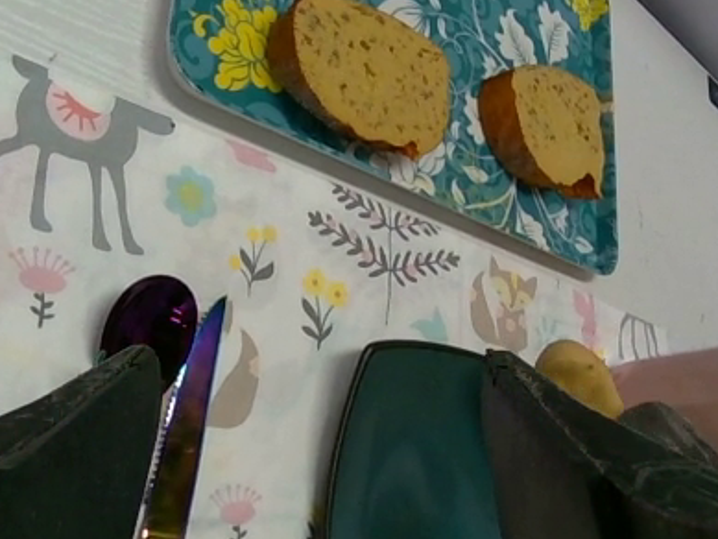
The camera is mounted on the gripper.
(1) I want to know how far the spot at [207, 299] is from the camera. No need to be exact.
Solution: approx. 323 mm
(2) I want to know how far the spot at [233, 30] is from the camera. No need to be exact.
Solution: approx. 357 mm
(3) I want to know how far the spot at [355, 170] is from the camera. No need to be exact.
Solution: approx. 400 mm
(4) I want to know how far the spot at [26, 418] is from the camera. No need to be exact.
Solution: approx. 101 mm
